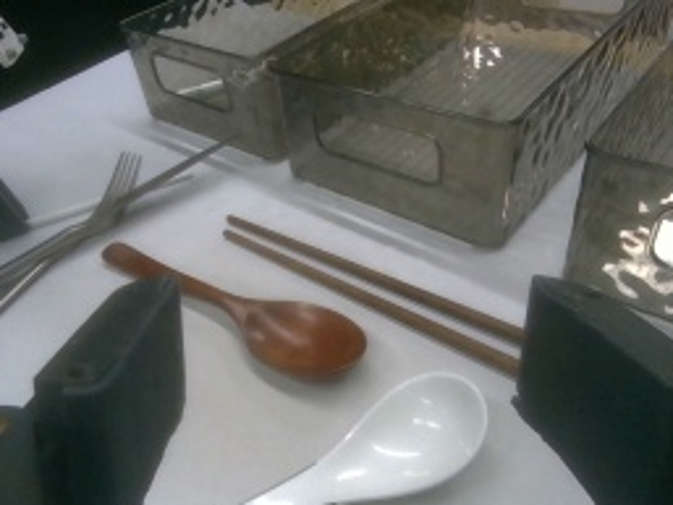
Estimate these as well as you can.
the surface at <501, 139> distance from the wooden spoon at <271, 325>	135mm
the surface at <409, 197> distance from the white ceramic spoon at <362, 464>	158mm
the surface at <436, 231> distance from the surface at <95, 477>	278mm
